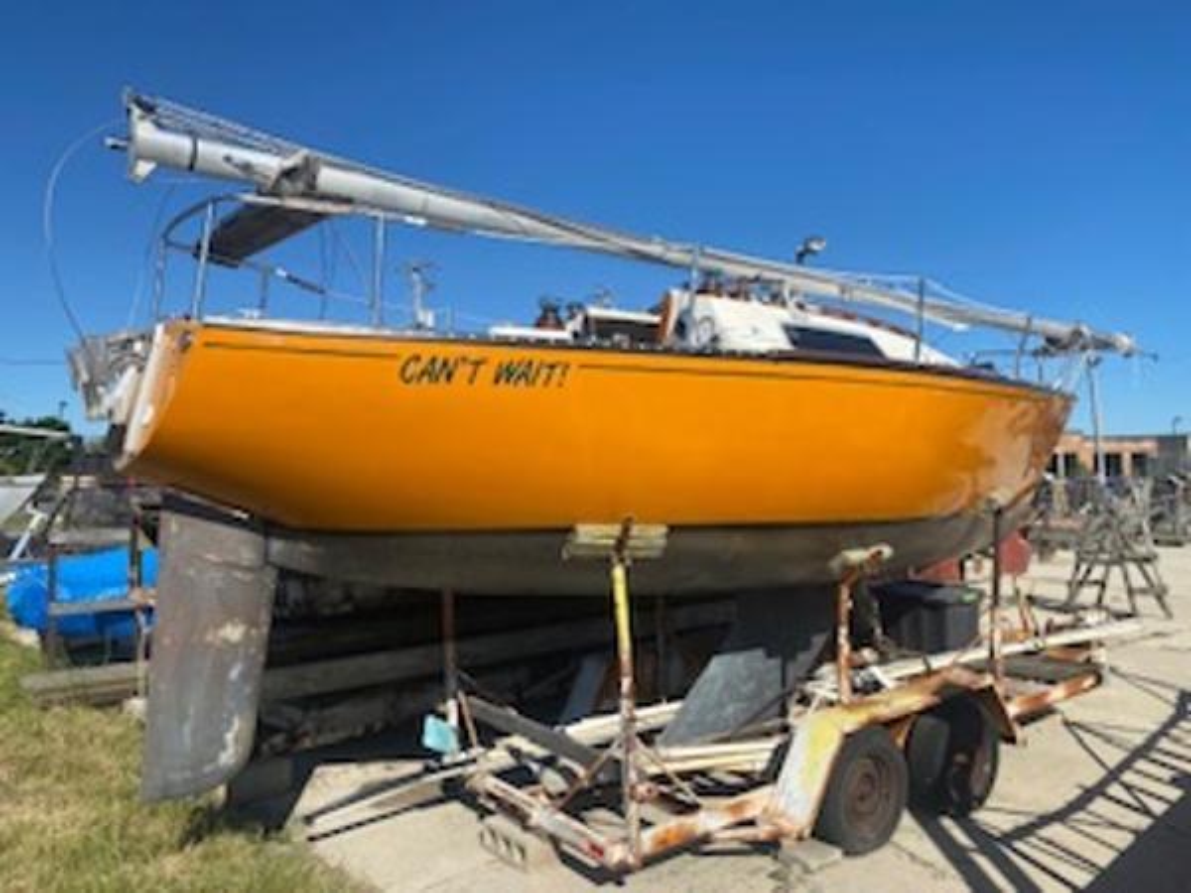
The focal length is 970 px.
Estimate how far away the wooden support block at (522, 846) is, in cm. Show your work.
Opposite edges: (478, 824), (555, 864)
Actual size ≈ 33.6 cm
Apparent size = sqrt((555 - 478)^2 + (864 - 824)^2) = 87 px
Distance from the camera = focal length * actual size / apparent size = 970 * 33.6 / 87 = 374.6 cm
